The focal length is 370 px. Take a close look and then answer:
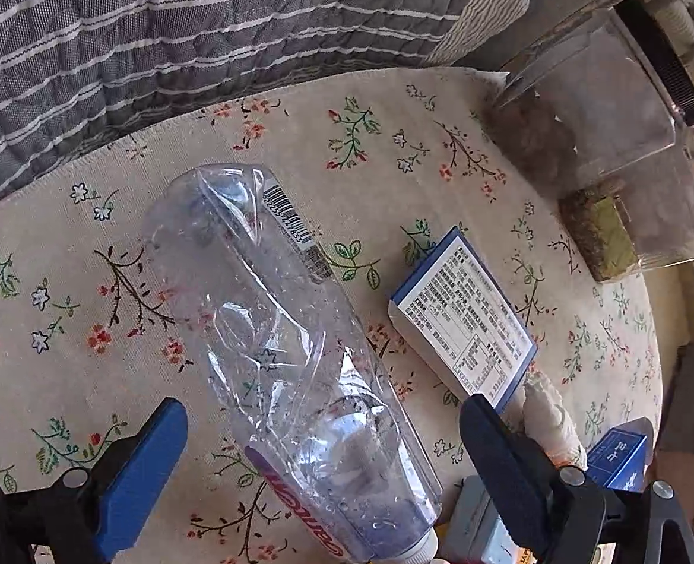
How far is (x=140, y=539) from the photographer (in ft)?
0.356

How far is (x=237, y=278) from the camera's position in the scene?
0.359 feet

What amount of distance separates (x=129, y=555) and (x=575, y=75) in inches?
13.85

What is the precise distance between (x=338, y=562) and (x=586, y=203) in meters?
0.293

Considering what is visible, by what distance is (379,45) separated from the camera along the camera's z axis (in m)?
0.190

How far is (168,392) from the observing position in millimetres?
128

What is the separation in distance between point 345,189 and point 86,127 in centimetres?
13.4

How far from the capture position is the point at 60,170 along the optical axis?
0.389 feet

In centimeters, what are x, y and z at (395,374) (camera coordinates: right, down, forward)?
(2.3, 4.4, 17.0)

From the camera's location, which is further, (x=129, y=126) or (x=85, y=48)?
(x=129, y=126)

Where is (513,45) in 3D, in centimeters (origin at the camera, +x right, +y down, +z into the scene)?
(15.4, -21.6, 25.7)

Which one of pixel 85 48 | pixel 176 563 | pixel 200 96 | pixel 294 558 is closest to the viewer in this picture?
pixel 85 48

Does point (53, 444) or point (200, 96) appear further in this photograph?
point (200, 96)

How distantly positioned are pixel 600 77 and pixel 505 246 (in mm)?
131

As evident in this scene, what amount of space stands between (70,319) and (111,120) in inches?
3.92

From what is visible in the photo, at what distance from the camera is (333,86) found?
0.605 feet

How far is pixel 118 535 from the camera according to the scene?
5.3 centimetres

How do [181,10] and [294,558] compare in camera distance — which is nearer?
[181,10]

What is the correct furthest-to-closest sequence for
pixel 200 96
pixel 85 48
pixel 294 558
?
pixel 200 96
pixel 294 558
pixel 85 48

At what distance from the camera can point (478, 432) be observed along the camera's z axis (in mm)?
92

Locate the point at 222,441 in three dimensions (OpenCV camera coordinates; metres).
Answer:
(-0.050, 0.065, 0.133)

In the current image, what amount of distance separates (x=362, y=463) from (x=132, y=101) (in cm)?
18.6

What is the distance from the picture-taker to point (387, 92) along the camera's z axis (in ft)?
0.658
